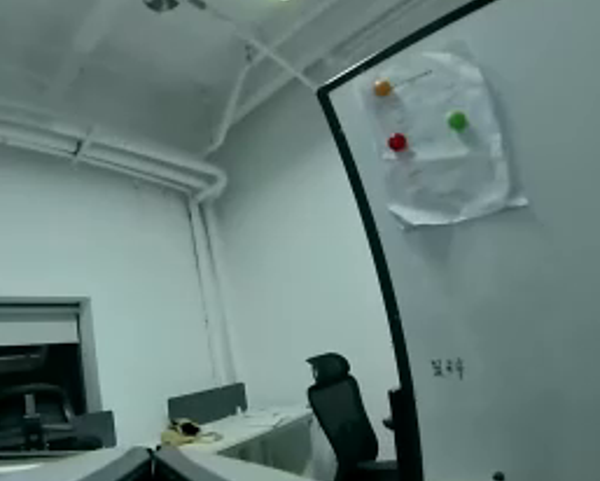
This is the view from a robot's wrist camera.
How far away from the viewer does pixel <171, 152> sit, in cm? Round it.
271 cm
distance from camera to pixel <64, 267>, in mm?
1988 mm
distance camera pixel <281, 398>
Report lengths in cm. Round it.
272 cm
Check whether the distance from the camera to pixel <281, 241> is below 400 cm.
yes
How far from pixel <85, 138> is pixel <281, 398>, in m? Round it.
2.46 m
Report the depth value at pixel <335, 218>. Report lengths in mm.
2759 mm
